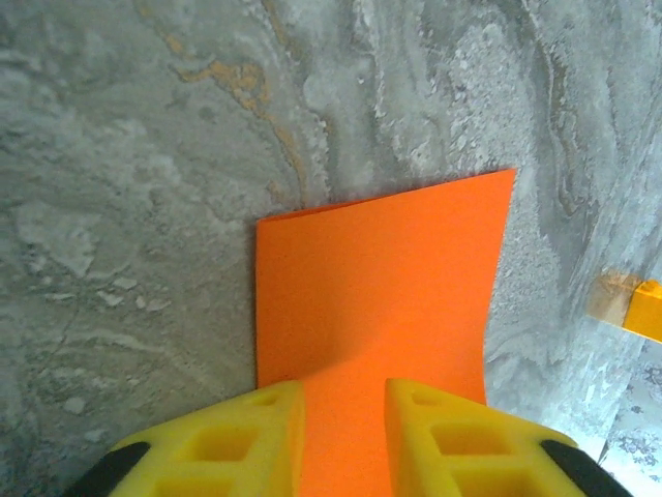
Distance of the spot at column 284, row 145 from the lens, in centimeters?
Around 7.1 cm.

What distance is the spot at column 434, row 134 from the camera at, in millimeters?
Around 99 mm.

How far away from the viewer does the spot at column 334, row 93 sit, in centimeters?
Around 7.5 cm.

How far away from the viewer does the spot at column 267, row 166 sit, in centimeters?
Around 7.0 cm.

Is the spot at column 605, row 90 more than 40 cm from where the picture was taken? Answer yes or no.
No.

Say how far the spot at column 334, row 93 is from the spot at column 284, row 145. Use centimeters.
Around 1.4 cm.

